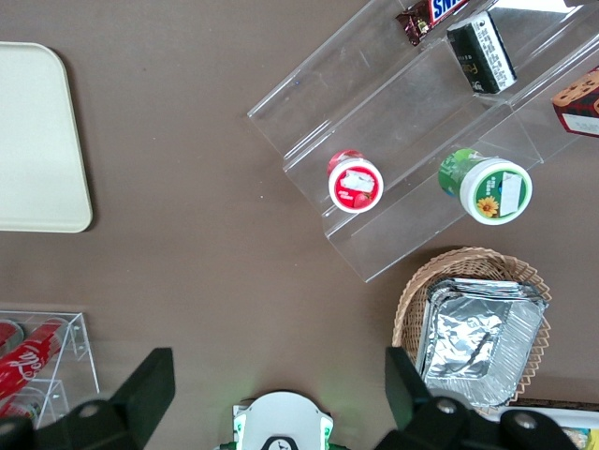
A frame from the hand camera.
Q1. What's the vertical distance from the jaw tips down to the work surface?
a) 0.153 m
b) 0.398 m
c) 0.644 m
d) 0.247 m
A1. b)

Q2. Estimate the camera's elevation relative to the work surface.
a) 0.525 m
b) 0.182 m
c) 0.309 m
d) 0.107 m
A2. a)

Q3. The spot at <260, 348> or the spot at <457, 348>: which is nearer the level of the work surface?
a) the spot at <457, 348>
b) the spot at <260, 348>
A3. b)

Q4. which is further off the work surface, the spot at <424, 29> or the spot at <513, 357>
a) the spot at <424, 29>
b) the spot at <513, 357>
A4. b)

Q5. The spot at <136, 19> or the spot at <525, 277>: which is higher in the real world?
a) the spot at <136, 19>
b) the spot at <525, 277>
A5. b)

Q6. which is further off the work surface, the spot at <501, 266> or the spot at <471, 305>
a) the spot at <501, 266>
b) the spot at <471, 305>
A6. b)

